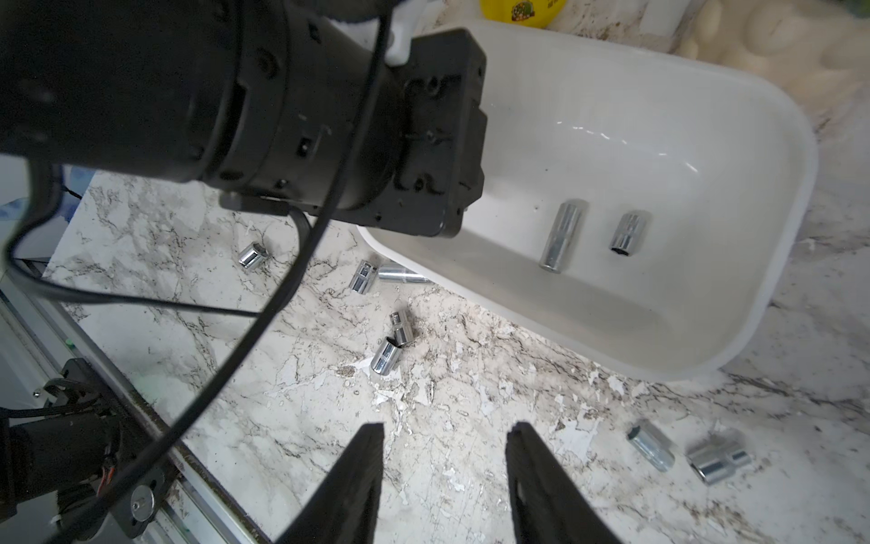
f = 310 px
Please report the left/right offset of the box near (776, 235) from the gripper. Give it in millimeters.
=> Right by 166 millimeters.
How far is the box near (776, 235) in front of your fingers, counting only the gripper's forward direction in millimeters?
=> 80 millimeters.
